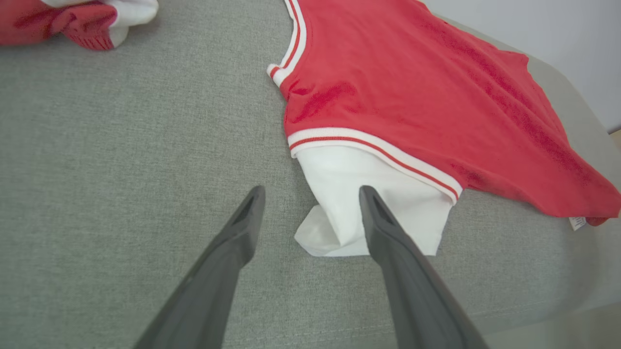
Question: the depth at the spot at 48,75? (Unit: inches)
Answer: roughly 5.7 in

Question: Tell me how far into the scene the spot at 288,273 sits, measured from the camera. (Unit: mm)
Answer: roughly 157 mm

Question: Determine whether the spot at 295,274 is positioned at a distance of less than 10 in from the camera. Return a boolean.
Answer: true

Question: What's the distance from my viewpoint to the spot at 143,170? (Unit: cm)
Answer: roughly 14.3 cm

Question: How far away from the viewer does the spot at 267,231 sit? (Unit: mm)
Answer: roughly 157 mm

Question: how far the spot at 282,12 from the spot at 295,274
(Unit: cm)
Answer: roughly 24.1 cm

